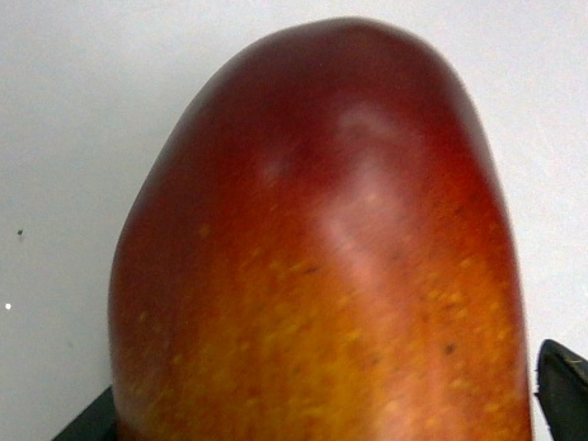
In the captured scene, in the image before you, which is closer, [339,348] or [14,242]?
[339,348]

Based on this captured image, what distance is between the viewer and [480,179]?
7.1 centimetres

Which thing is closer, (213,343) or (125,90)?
(213,343)

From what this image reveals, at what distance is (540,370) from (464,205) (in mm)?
49

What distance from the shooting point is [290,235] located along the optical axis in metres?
0.062

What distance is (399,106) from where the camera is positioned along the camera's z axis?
69 mm

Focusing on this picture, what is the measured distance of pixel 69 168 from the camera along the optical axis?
0.121 meters

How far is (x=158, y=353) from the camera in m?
0.061

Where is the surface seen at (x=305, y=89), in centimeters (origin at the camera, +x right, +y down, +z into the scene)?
(0.2, -1.7, 6.9)

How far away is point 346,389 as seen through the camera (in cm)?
5.6

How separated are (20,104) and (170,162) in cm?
7.4

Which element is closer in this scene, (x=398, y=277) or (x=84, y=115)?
(x=398, y=277)

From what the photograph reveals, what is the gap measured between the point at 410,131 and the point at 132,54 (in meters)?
0.088

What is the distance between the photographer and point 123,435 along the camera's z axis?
0.220 ft

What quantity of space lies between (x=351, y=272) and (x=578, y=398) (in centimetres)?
5.1

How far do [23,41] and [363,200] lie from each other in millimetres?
111

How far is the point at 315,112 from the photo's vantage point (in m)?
0.067

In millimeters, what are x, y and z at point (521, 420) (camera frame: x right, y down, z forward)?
(31, 28, 68)

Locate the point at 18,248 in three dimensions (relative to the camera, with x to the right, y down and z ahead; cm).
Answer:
(-6.2, 0.6, 11.6)

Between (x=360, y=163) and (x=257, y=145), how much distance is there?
0.53 inches

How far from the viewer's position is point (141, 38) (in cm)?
13.0
